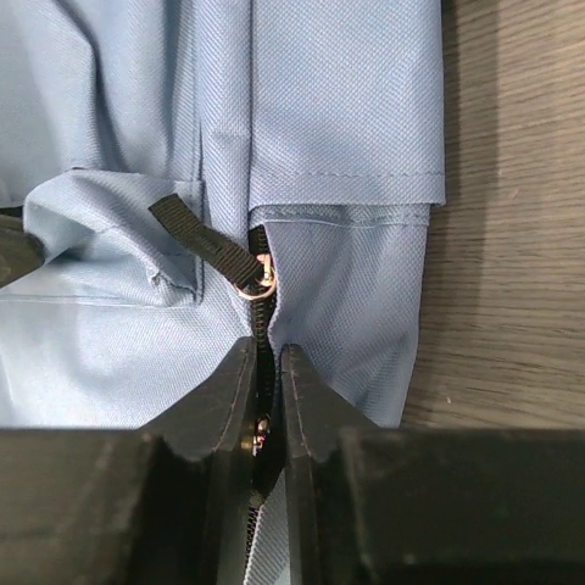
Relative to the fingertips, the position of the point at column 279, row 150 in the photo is higher.
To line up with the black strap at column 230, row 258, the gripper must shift left.
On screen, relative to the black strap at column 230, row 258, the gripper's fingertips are lower.
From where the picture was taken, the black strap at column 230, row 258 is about 14 centimeters away.
